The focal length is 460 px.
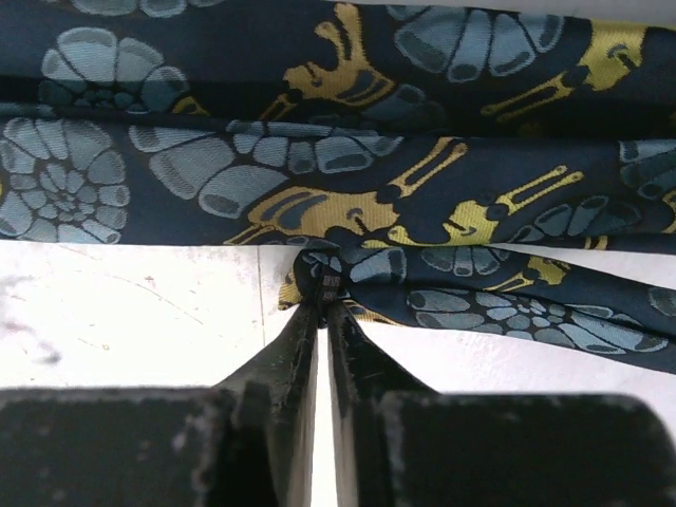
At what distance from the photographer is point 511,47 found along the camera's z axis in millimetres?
97

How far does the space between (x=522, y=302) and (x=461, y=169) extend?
0.054m

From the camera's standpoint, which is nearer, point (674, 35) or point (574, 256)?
point (674, 35)

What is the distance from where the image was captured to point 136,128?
3.61 inches

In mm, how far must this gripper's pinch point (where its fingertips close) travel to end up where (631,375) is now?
142

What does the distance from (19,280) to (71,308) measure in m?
0.017

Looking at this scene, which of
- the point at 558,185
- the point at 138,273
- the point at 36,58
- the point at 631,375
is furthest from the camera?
the point at 631,375

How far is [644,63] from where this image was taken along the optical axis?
0.329 feet

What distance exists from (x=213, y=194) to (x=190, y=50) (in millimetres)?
30

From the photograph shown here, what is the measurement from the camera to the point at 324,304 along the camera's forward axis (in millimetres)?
136

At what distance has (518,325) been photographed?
5.49 inches

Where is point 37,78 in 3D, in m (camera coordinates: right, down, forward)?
(-0.063, -0.037, 0.092)

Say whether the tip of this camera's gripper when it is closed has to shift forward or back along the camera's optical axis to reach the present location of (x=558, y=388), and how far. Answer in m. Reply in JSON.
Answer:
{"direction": "forward", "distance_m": 0.046}

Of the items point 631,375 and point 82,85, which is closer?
point 82,85

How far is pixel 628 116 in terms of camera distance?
111mm

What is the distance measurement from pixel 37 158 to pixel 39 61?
0.020m

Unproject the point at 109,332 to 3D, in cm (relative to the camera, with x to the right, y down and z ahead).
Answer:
(-7.6, 2.6, 14.8)

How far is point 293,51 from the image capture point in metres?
0.092

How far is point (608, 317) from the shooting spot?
0.441 ft

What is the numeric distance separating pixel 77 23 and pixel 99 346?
0.348ft

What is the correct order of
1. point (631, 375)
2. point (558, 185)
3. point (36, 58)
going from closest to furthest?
1. point (36, 58)
2. point (558, 185)
3. point (631, 375)

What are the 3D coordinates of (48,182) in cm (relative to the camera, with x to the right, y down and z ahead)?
(-6.4, -1.6, 9.8)

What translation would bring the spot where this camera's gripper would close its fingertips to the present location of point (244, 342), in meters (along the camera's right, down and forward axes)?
(-0.027, 0.013, 0.009)

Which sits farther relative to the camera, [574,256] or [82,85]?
[574,256]

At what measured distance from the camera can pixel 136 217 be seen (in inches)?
4.11

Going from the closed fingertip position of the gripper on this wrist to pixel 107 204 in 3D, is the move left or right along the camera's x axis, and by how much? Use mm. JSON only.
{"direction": "left", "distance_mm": 47}

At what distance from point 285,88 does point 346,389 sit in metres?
0.064
